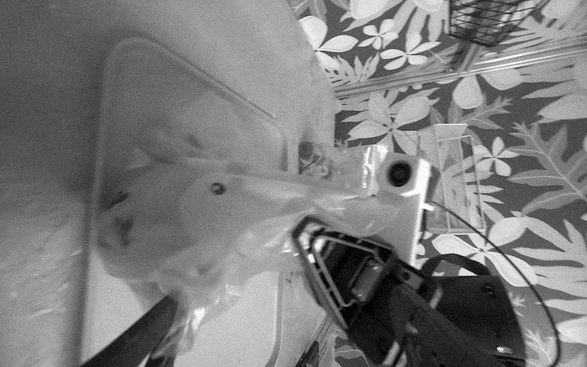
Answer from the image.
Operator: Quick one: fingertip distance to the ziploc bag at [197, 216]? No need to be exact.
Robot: About 61 millimetres from the ziploc bag at [197, 216].
